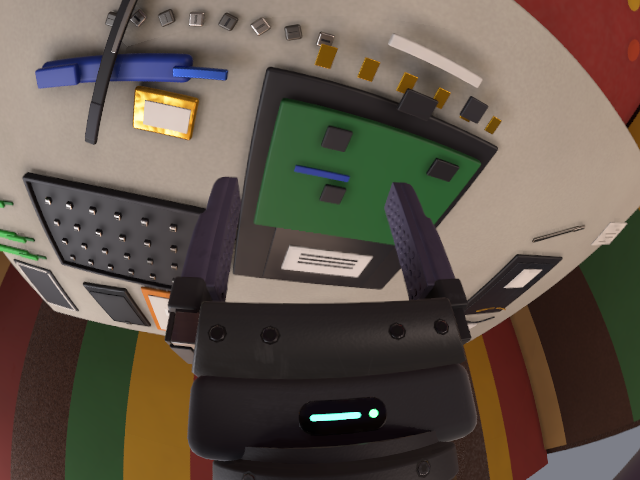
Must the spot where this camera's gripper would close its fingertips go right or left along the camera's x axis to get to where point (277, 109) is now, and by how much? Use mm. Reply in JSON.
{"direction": "left", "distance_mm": 38}

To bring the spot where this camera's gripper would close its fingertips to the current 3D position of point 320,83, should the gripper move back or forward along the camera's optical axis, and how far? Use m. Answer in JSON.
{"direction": "forward", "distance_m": 0.101}

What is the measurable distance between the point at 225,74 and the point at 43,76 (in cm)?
20.0

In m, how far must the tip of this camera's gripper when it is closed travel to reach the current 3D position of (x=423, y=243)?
0.054

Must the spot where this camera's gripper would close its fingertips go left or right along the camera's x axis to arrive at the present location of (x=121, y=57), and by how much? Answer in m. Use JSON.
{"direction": "left", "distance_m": 0.175}

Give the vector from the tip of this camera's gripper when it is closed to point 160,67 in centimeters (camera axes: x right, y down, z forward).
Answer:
(-13.7, -12.8, 6.2)

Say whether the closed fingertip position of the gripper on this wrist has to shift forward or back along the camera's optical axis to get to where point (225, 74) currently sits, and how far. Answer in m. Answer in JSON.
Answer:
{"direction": "forward", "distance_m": 0.074}

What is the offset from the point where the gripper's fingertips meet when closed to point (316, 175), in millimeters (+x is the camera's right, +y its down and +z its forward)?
(-2, -46, 167)

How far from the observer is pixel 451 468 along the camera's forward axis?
4.2cm

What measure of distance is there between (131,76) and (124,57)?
0.020 meters

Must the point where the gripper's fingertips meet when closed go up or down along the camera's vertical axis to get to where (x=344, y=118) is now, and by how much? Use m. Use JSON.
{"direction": "up", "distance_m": 0.091}

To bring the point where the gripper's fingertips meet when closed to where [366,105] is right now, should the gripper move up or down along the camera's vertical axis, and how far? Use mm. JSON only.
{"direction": "up", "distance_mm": 106}

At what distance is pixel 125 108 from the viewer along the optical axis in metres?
0.225

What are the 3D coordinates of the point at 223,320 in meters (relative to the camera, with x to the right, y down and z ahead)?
(-0.024, 0.020, 0.066)

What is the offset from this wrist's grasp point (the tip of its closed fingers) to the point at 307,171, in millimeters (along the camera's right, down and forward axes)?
(-11, -49, 162)

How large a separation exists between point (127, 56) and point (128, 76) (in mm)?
19

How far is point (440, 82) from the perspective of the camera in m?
0.235

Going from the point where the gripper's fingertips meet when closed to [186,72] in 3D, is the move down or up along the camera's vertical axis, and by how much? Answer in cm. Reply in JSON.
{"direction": "up", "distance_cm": 12.0}

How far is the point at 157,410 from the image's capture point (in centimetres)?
88.0

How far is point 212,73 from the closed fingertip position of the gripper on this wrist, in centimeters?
16.4
